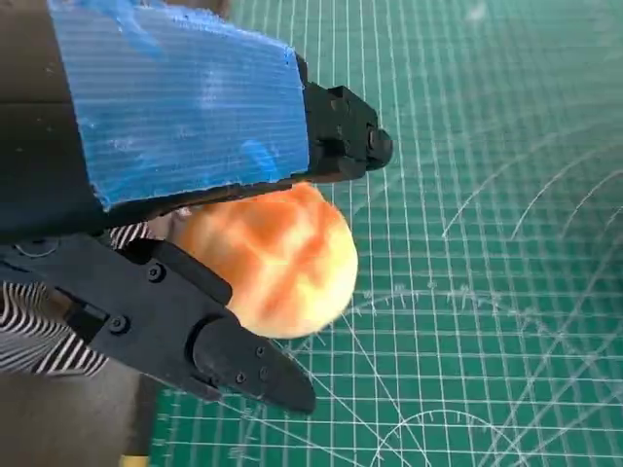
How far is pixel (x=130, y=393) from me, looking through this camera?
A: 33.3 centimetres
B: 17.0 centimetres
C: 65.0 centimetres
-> B
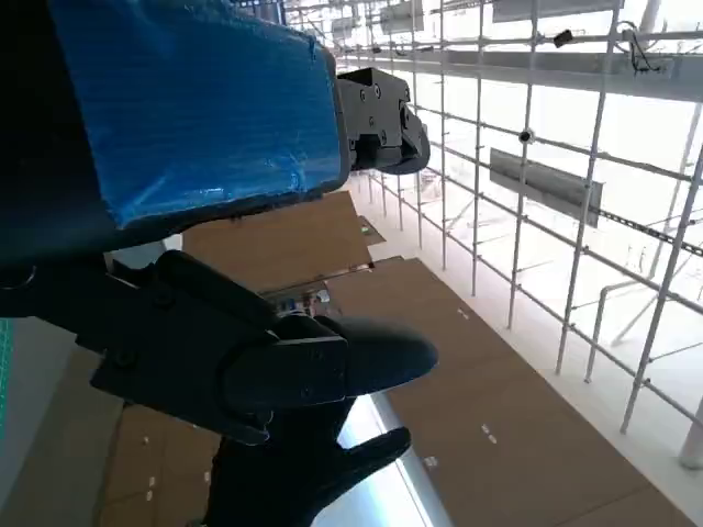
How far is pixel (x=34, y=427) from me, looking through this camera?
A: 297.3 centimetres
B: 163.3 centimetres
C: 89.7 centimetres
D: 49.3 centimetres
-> B
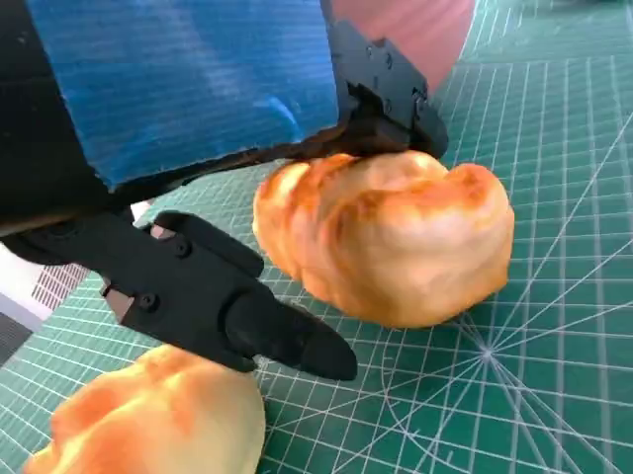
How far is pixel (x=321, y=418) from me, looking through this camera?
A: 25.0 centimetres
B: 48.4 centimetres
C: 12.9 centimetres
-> C
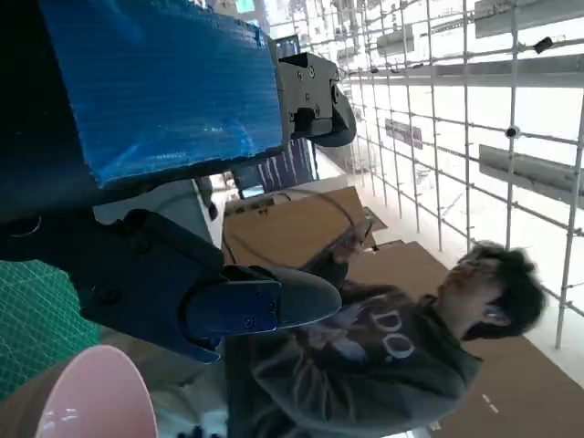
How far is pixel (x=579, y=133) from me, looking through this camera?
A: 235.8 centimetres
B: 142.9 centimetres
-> A
